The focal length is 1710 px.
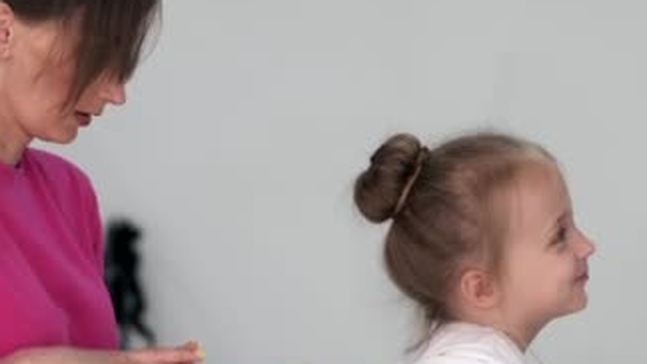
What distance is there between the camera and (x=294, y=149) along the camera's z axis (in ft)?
21.6

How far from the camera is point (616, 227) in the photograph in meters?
6.53

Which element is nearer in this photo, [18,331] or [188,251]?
[18,331]

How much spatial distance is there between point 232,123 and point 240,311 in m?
0.73

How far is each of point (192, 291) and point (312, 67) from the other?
38.6 inches

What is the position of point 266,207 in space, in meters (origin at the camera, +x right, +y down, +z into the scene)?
(-0.22, 0.10, 6.59)

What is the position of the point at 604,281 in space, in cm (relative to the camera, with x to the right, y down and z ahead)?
(107, 38, 652)

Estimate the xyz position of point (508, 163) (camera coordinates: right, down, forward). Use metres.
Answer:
(0.23, -0.02, 2.16)

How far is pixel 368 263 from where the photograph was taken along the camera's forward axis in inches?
259

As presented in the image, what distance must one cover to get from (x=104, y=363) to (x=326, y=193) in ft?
16.3

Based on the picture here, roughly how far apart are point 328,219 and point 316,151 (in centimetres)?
27

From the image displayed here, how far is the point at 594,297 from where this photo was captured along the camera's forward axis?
6.52m

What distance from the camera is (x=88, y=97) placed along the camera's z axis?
1.68 m

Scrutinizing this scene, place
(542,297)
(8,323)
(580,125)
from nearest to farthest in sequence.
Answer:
(8,323)
(542,297)
(580,125)

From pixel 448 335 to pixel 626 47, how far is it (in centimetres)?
457

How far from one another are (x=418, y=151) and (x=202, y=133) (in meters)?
4.44

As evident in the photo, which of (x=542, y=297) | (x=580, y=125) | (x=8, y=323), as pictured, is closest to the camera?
(x=8, y=323)

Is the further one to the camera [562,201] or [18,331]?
[562,201]

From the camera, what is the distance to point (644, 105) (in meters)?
6.54

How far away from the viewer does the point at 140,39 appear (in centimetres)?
169

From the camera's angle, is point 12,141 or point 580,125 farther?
point 580,125

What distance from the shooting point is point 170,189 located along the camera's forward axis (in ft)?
21.6

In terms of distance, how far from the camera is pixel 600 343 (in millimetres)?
6526
